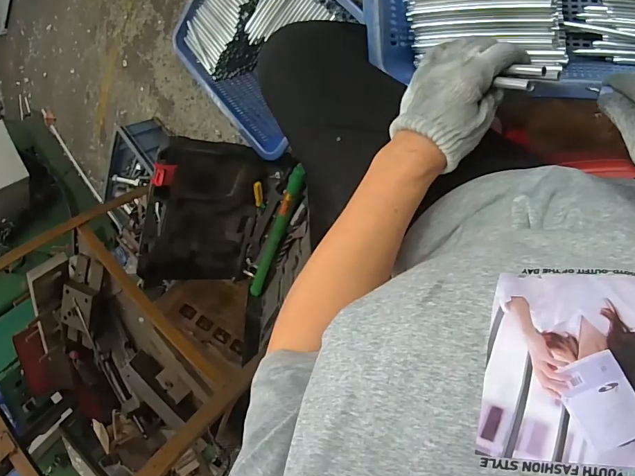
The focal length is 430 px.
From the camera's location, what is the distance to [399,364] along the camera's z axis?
0.19 m

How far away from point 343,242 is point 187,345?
556 mm

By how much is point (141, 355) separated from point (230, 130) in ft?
1.96

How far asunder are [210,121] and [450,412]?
3.506 ft

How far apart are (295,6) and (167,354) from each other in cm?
69.2

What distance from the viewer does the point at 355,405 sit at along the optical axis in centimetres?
19.3

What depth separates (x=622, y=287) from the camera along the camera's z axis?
0.541 feet

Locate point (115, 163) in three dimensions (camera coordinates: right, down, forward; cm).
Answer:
(-65.5, -23.0, 122.4)

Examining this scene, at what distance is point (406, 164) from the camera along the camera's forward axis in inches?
12.84

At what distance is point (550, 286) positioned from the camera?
0.18 m

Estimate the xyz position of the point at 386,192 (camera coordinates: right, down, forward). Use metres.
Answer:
(0.053, -0.035, 0.327)

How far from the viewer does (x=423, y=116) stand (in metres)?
0.32

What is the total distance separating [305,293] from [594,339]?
223 millimetres

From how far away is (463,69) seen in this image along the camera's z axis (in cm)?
30.1

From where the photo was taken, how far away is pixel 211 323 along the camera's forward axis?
103.1cm

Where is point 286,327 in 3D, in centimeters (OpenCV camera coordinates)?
(-2.7, 7.0, 33.7)

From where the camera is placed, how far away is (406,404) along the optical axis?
0.18 metres
